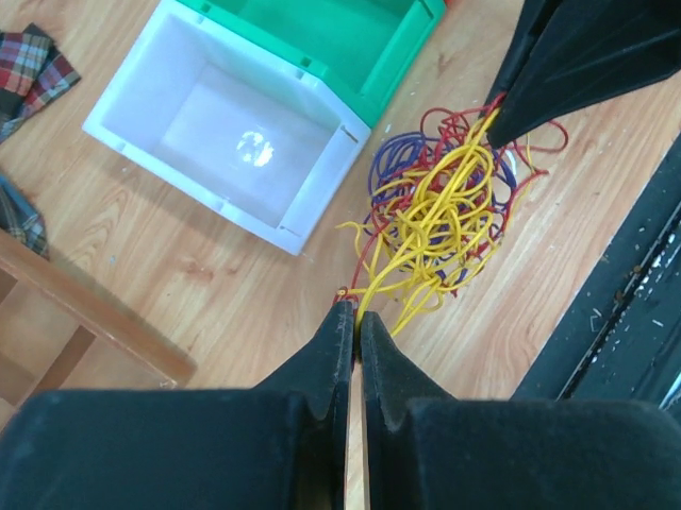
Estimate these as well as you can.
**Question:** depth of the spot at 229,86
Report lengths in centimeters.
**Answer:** 42.1 centimetres

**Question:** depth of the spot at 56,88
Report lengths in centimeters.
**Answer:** 43.6 centimetres

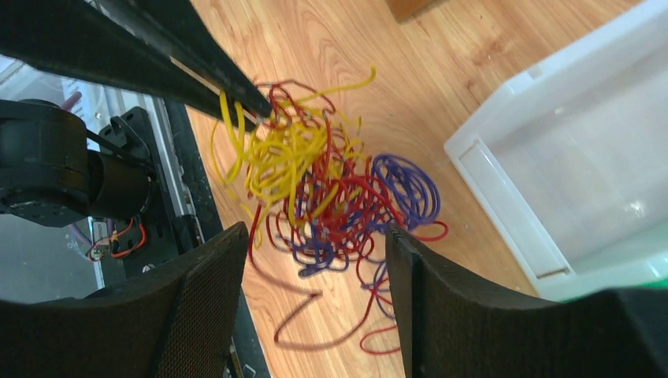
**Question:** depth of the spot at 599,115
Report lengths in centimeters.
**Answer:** 23.8 centimetres

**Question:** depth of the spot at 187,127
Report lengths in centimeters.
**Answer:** 38.1 centimetres

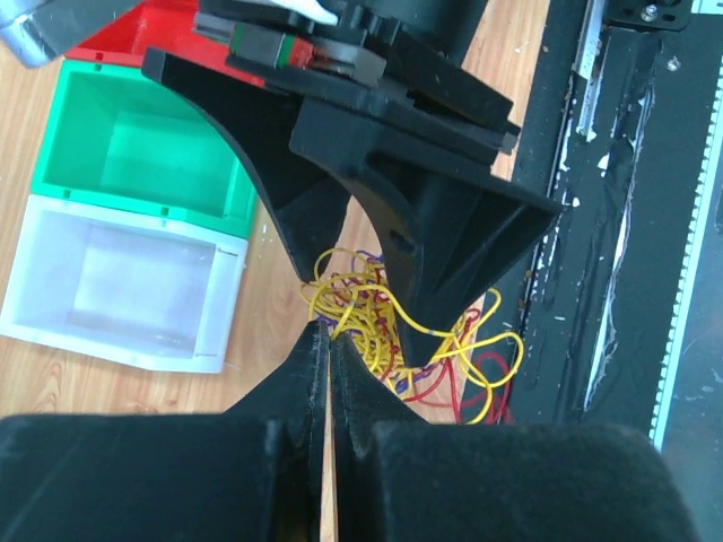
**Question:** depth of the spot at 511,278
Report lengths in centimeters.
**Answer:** 45.3 centimetres

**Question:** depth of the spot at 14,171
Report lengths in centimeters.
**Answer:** 47.9 centimetres

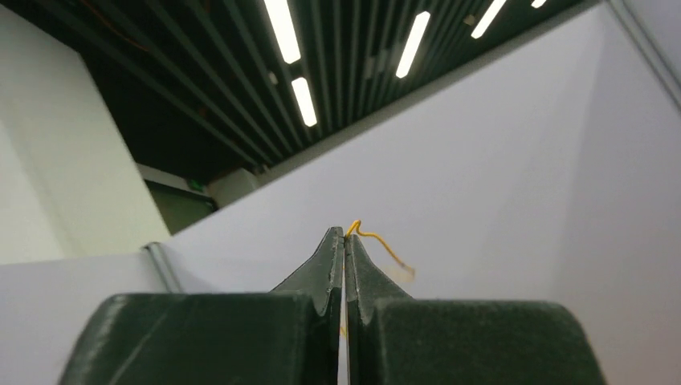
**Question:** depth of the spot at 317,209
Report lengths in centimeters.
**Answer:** 76.8 centimetres

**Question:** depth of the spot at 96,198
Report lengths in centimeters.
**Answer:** 110.3 centimetres

